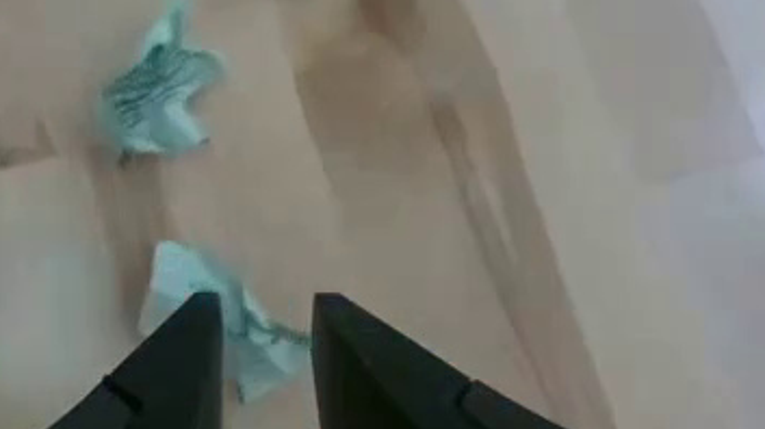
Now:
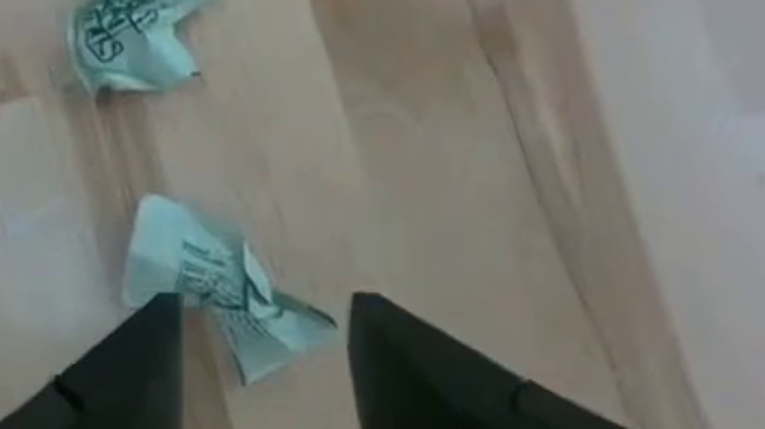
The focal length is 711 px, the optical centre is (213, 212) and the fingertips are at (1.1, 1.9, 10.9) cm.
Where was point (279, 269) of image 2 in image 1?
[272, 305]
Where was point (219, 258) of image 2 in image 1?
[222, 294]
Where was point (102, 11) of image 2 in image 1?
[127, 86]
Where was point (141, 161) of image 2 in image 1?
[155, 213]
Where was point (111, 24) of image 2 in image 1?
[135, 97]
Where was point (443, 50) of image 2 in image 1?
[403, 128]
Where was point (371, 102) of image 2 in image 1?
[347, 168]
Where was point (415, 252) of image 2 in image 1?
[384, 293]
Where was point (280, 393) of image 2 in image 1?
[275, 411]
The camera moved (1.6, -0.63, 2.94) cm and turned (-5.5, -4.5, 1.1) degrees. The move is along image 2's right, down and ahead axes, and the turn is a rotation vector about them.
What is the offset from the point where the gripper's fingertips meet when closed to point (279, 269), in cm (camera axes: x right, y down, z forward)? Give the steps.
In image 1: (272, 305)
Lens distortion: small
Without the rotation = (272, 305) rotated by (5.5, 4.5, -1.1) degrees = (329, 235)
Shift in x = 329 - 279 = 50 px
Pixels from centre = 329 - 213 = 116 px
Depth = (focal length * move right - pixels from centre * move ahead) / shift = (711 * 1.6 - 116 * 2.94) / 50 = (1137.6 - 341.04) / 50 = 796.56 / 50 = 15.9 cm
Right of the camera = (x - centre x) * depth / focal length = (279 - 213) * 15.9 / 711 = 1.5 cm
Down from the camera = (y - centre y) * depth / focal length = (269 - 212) * 15.9 / 711 = 1.3 cm
Offset = (right, down, depth) - fingertips = (1.5, 1.3, 15.9) - (1.1, 1.9, 10.9) = (0.4, -0.6, 5.0) cm
Between the fingers? no
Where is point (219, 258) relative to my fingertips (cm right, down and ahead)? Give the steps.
In image 1: (222, 294)
Lens distortion: small
Without the rotation = (222, 294) rotated by (5.5, 4.5, -1.1) degrees = (279, 225)
Shift in x = 279 - 219 = 60 px
Pixels from centre = 279 - 213 = 66 px
Depth = (focal length * move right - pixels from centre * move ahead) / shift = (711 * 1.6 - 66 * 2.94) / 60 = (1137.6 - 194.04) / 60 = 943.56 / 60 = 15.7 cm
Right of the camera = (x - centre x) * depth / focal length = (219 - 213) * 15.7 / 711 = 0.1 cm
Down from the camera = (y - centre y) * depth / focal length = (258 - 212) * 15.7 / 711 = 1.0 cm
Offset = (right, down, depth) - fingertips = (0.1, 1.0, 15.7) - (1.1, 1.9, 10.9) = (-1.0, -0.9, 4.8) cm
Between the fingers? no
